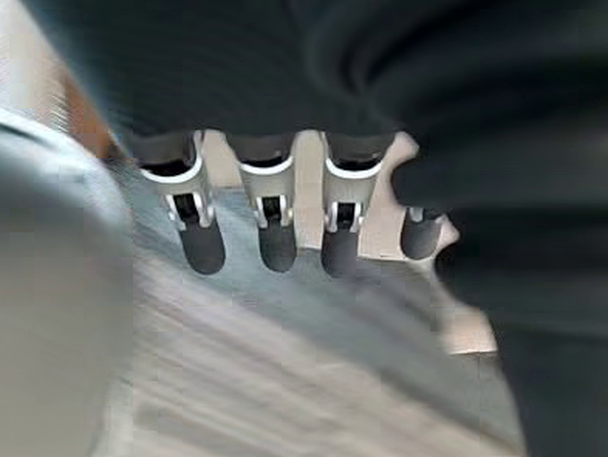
> From the camera's viewpoint, is the spot at [277, 388] closer in than the spot at [164, 107]? Answer yes or no.
No
> between the spot at [10, 222] and the spot at [328, 104] which is further from camera
Tell me briefly.
The more distant is the spot at [10, 222].
> Looking at this photo, what's the depth of the spot at [404, 312]? Tell me briefly.
It's about 74.8 centimetres away.
> Distance from the spot at [367, 338] to the spot at [10, 222]? Tell me briefly.
The distance is about 64.9 centimetres.
> From this vantage point, how far off is the spot at [412, 446]? Tell me briefly.
75.8 centimetres, roughly.
> How far into the scene is the spot at [367, 338], counting from the camera? Tell me briefly.
71.4 centimetres from the camera.
